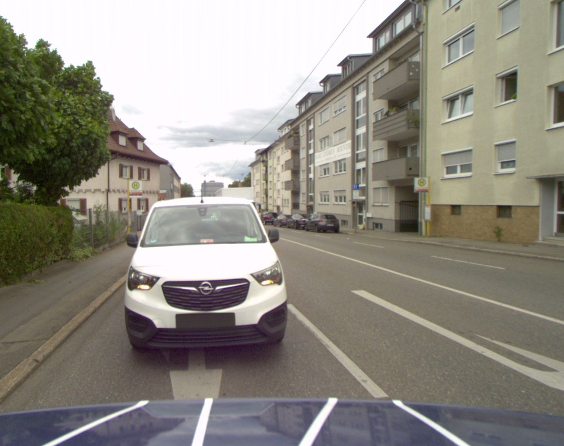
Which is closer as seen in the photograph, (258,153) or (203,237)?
(203,237)

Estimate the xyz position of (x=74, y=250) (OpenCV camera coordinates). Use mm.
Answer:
(-6942, 905, 11131)

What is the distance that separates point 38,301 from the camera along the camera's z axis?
5.91m

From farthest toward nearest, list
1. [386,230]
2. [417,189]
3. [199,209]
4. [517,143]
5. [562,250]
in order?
[386,230], [417,189], [517,143], [562,250], [199,209]

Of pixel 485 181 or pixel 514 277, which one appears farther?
pixel 485 181

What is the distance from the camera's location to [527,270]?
450 inches

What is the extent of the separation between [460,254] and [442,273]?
5.36 m

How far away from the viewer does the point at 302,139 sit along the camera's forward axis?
4639 centimetres

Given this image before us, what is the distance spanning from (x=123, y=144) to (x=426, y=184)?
22916 mm

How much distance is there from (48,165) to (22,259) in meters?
2.80

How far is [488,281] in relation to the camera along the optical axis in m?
9.28

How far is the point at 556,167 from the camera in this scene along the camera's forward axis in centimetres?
1553

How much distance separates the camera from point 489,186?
18.5m

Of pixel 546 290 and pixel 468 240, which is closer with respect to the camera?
pixel 546 290

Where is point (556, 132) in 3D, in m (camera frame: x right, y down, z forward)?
(9.55, -3.28, 15.48)

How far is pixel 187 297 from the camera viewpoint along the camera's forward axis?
3.43 meters

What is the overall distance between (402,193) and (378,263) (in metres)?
15.4

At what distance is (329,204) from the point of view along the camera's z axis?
3807 centimetres

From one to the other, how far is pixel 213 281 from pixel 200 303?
1.10 ft

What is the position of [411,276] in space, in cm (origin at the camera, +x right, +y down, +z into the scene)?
(291, 127, 961)

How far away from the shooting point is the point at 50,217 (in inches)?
335

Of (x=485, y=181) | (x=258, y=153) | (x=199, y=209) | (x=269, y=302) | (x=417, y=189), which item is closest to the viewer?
(x=269, y=302)

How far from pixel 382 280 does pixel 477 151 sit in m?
12.7
